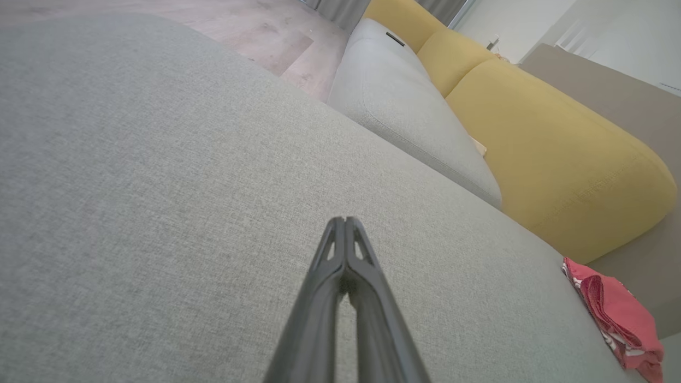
Which has more distance from the camera: pixel 181,136 or pixel 506,167? -> pixel 506,167
Which would the camera see as farther away: pixel 269,343 or pixel 336,81? -> pixel 336,81
How far away from the viewer does pixel 206,256 sit in cm? Leave out the unit. -> 16.4
Is pixel 92,130 out past 8 cm from the camera? Yes or no? -> Yes
Estimate the true distance between pixel 336,81 and pixel 507,104. (Unit: cm) Leave out the unit. -> 72.7
